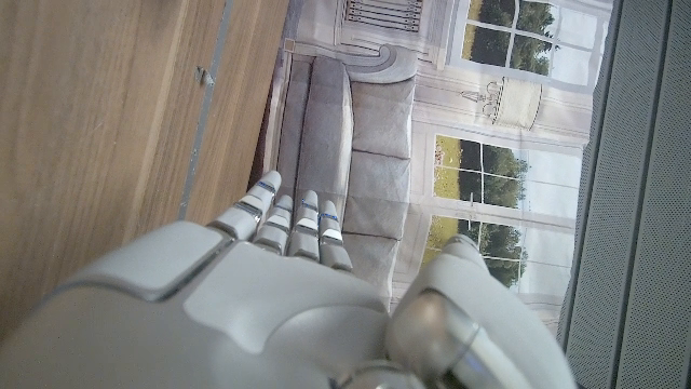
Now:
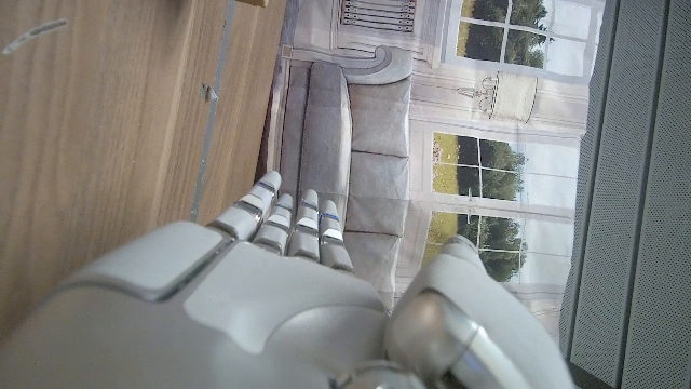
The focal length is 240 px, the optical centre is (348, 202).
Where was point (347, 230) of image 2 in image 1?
[344, 232]
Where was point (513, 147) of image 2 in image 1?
[516, 154]
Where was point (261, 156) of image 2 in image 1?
[259, 150]
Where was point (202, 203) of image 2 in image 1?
[193, 196]
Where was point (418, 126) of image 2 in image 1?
[421, 128]
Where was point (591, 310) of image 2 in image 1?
[585, 322]
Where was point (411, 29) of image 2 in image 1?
[417, 29]
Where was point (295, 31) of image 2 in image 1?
[298, 25]
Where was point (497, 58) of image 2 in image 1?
[502, 63]
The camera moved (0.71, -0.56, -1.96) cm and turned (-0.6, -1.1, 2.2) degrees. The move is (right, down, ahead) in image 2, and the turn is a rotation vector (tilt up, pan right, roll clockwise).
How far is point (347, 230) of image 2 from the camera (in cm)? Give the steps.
Match in image 1: (344, 232)
Lens distortion: small
Corrected for the turn = (344, 232) rotated by (0.6, 1.1, -2.2) degrees = (350, 229)
Disparity in x = 350 - 347 = 3 px, too small to triangulate
Depth by eye: about 60.4 cm
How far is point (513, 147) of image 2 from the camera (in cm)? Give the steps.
Match in image 1: (516, 154)
Lens distortion: small
Corrected for the turn = (516, 154) rotated by (0.6, 1.1, -2.2) degrees = (521, 144)
Disparity in x = 521 - 513 = 8 px, too small to triangulate
Depth by eye: about 63.3 cm
